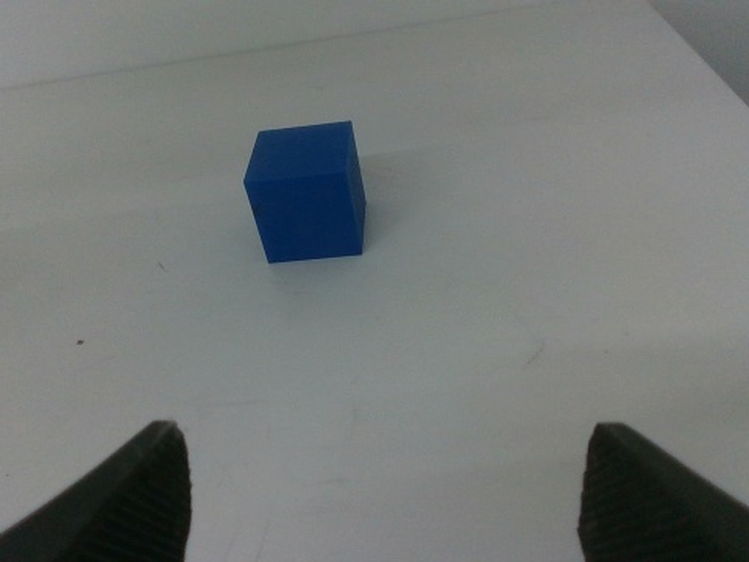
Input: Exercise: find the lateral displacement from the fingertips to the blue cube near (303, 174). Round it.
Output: 1 in to the left
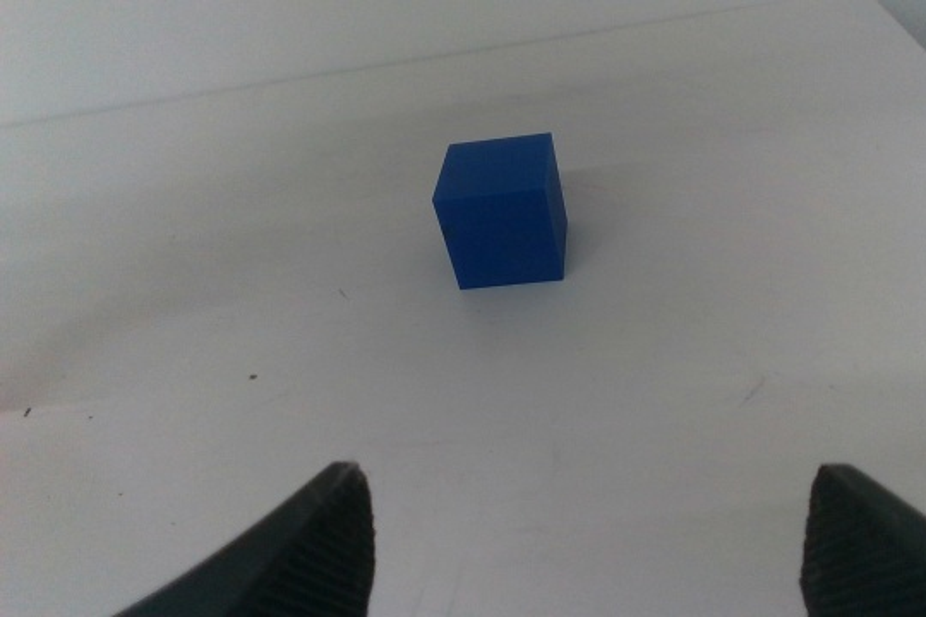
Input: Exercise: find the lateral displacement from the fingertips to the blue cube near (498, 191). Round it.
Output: 1 in to the left
